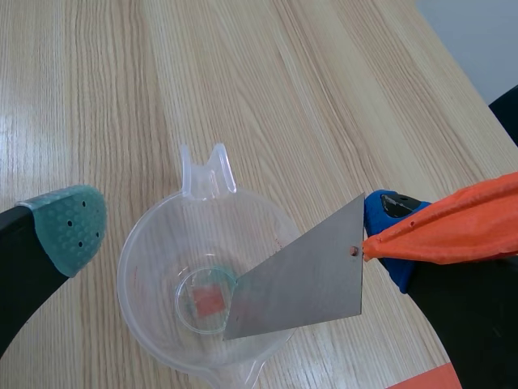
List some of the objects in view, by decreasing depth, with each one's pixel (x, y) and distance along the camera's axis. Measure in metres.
- clear plastic bowl: [180, 266]; 0.242 m
- red block: [209, 300]; 0.235 m
- orange paper: [478, 221]; 0.065 m

